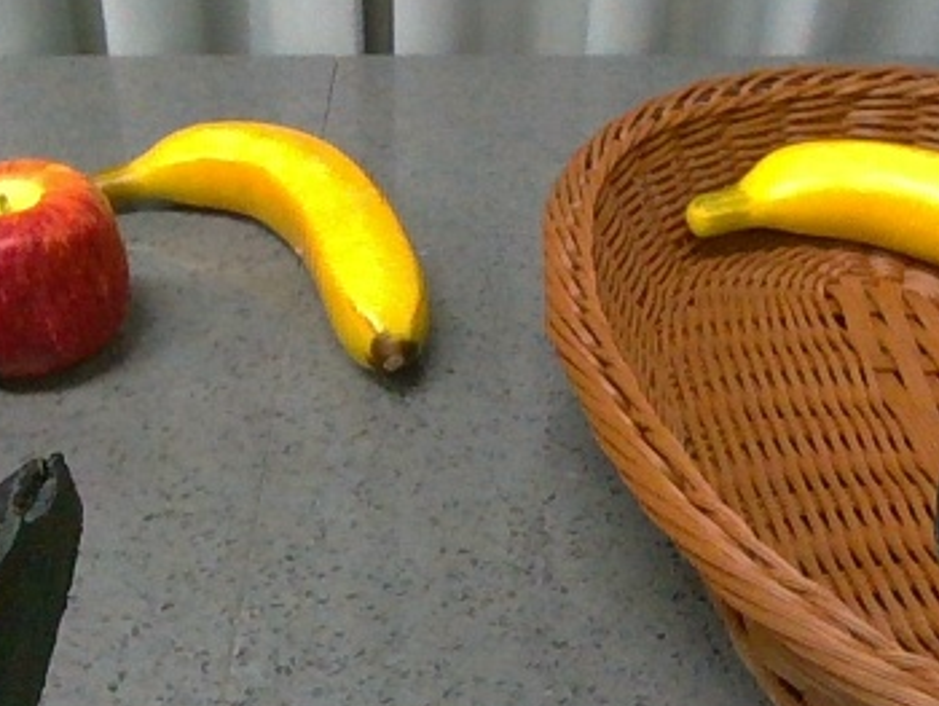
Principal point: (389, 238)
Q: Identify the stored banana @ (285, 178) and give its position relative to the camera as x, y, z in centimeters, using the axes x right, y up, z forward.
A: (-4.2, 2.4, 42.3)
